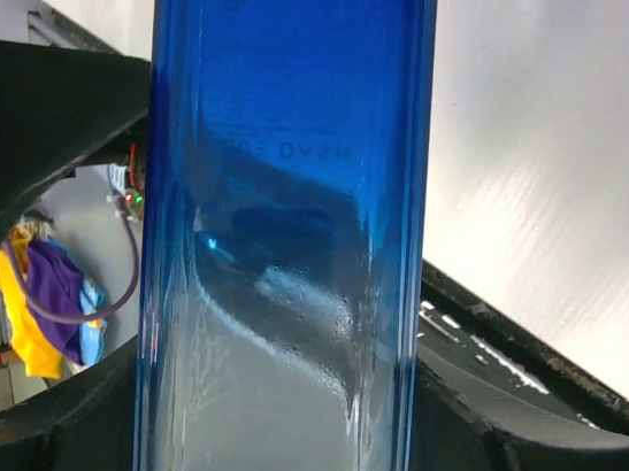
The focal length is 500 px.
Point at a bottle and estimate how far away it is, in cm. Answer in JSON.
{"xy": [290, 102], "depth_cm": 10.0}
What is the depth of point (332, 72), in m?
0.10
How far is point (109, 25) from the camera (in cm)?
51.5
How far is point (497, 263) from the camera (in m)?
0.26
